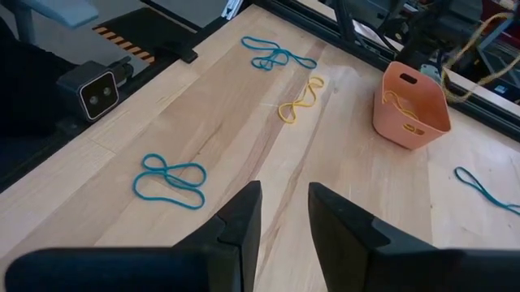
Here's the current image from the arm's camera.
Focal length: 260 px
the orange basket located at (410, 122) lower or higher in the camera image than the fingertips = higher
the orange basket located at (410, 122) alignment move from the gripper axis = right 21 centimetres, then down 4 centimetres
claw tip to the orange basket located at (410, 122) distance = 35 centimetres
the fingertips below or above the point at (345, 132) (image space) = below
